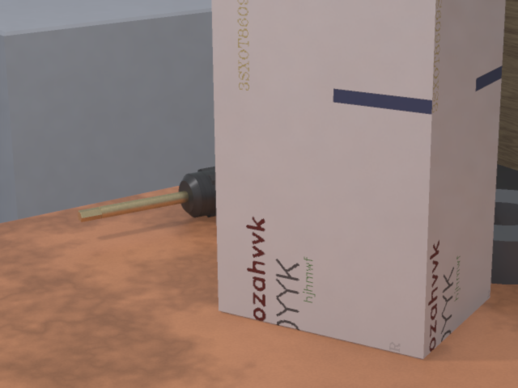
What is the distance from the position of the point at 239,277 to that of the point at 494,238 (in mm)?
110

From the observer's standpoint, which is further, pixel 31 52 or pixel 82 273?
pixel 31 52

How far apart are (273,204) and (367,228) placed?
3.8 cm

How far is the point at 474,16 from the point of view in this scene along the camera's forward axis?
1.360 feet

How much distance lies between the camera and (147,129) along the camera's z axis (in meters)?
1.545

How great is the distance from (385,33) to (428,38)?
1.5 centimetres

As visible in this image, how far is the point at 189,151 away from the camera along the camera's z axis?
1592 millimetres

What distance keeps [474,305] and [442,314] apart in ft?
0.110

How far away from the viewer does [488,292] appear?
0.472m

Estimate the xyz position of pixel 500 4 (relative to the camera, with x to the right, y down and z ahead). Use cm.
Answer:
(8.8, -7.0, 43.5)

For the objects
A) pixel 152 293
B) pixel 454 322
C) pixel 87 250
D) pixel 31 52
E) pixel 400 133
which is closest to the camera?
pixel 400 133

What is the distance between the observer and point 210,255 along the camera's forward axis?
0.525 m

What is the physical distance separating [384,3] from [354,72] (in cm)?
2.6

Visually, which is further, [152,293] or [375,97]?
[152,293]

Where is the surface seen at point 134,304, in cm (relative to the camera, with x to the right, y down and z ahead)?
(-5.0, 4.4, 47.4)

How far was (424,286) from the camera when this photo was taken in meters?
0.413

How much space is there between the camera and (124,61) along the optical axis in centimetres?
150.1

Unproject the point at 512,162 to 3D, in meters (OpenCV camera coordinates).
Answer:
(0.815, -0.103, 3.813)

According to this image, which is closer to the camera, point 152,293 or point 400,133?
point 400,133

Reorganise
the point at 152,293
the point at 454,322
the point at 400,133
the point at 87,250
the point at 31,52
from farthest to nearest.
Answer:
the point at 31,52 > the point at 87,250 > the point at 152,293 > the point at 454,322 > the point at 400,133

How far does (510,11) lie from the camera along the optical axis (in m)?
3.705

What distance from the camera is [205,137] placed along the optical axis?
1601mm

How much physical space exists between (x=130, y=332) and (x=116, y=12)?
113.2 centimetres
